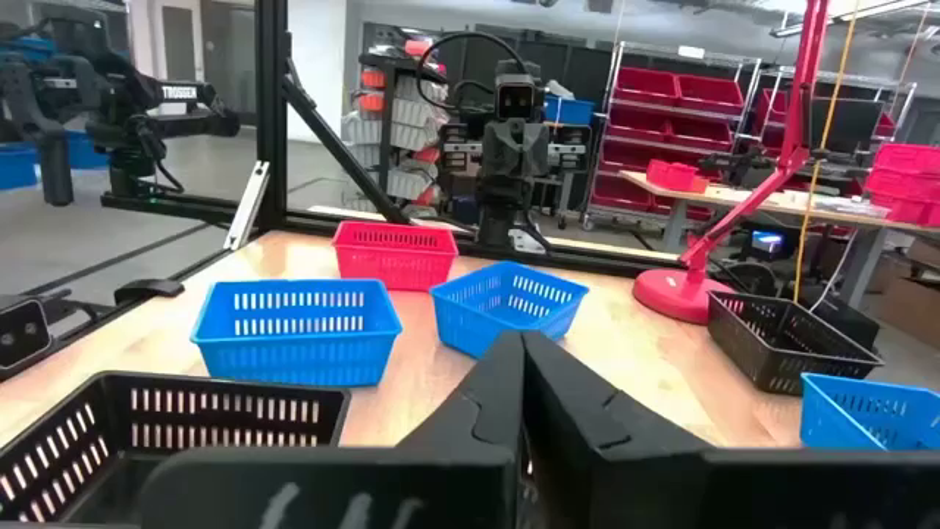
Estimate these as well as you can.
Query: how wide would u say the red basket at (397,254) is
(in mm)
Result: 135 mm
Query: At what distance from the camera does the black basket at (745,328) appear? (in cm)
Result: 48.8 cm
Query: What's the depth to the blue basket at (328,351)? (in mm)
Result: 363 mm
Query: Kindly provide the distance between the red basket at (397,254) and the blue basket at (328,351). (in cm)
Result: 21.9 cm
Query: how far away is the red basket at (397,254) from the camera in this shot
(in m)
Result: 0.566 m
